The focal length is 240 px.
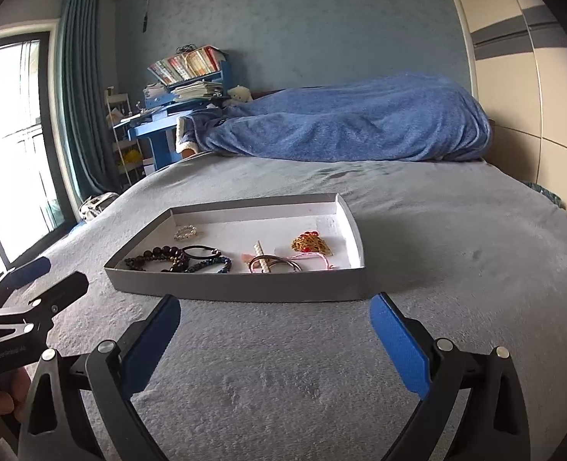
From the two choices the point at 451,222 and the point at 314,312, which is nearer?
the point at 314,312

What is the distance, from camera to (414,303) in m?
0.186

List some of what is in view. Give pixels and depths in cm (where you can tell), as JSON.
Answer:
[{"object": "rumpled blue blanket", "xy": [352, 125], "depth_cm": 81.5}, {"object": "dark blue bead bracelet", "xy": [214, 266]}, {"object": "pearl ring bracelet", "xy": [186, 232]}, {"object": "shallow grey box tray", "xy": [237, 289], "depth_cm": 20.6}, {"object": "grey bed cover", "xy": [448, 248], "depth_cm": 25.2}]

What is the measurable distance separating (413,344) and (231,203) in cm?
34.1

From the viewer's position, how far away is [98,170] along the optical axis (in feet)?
4.870

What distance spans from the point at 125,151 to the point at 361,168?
2071mm

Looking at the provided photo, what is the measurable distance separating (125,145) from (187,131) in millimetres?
1327

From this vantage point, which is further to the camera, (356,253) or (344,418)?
(356,253)

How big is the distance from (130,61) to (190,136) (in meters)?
1.656

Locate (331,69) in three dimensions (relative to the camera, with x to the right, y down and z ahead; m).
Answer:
(0.350, -1.120, 1.360)

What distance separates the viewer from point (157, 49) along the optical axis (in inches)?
55.39

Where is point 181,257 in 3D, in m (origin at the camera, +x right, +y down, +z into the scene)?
(-0.129, 0.035, 0.279)

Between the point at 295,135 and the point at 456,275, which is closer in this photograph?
the point at 456,275

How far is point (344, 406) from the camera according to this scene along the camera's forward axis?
117 millimetres

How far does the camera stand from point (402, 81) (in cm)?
86.1

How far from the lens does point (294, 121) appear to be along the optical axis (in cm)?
90.8

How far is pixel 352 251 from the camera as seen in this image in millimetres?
244

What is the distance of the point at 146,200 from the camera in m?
0.550
